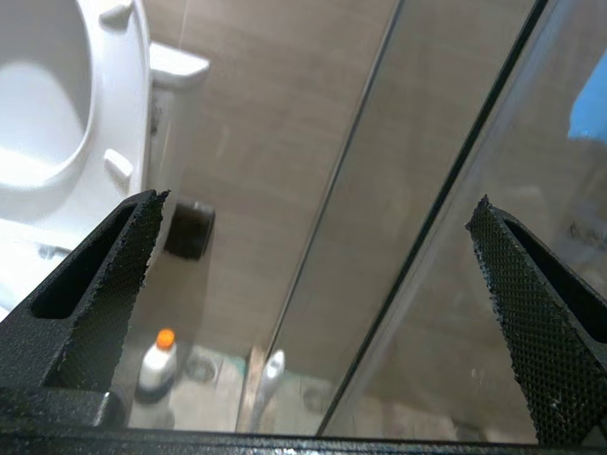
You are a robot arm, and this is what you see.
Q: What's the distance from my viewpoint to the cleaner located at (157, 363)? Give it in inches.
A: 28.6 in.
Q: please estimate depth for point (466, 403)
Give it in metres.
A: 1.120 m.
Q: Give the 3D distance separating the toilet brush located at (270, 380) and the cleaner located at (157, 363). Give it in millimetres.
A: 300 mm.
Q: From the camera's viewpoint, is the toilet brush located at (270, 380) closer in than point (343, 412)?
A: No.
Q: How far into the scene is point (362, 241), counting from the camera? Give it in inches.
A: 36.5 in.
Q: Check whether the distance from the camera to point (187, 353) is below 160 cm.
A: Yes.
